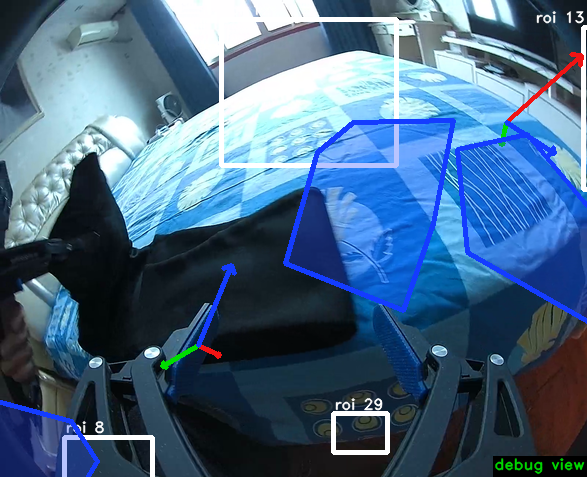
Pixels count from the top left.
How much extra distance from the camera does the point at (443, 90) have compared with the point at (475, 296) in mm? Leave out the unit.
215
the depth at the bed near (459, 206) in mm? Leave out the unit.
195
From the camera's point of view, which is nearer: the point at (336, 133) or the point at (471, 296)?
point at (471, 296)
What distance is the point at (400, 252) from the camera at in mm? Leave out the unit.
197
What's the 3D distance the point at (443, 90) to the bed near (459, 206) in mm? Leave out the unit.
418
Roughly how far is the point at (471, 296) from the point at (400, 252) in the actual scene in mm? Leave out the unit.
82
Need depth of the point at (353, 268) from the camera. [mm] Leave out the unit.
209
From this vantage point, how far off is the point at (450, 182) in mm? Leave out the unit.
216
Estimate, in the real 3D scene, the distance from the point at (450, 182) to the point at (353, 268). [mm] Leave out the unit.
163
